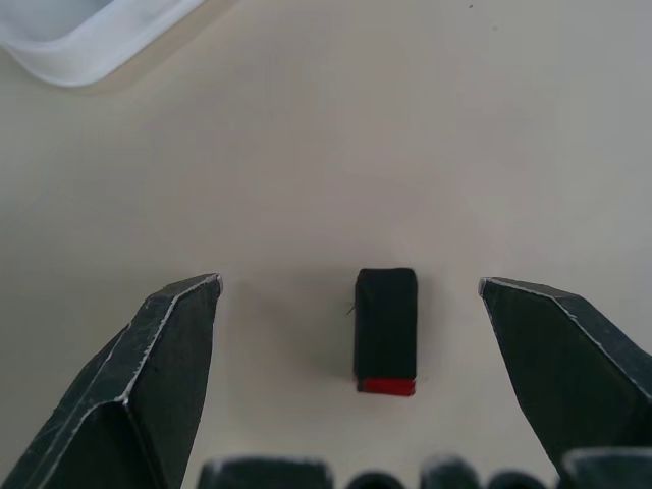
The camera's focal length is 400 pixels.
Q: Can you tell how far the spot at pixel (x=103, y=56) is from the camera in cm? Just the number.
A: 12.5
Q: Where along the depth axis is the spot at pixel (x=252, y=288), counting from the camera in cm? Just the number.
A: 11.0
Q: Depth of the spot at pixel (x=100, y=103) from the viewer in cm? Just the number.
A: 12.3
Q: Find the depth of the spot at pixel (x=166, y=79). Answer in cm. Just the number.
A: 12.6
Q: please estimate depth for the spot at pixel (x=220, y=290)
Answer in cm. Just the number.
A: 10.9
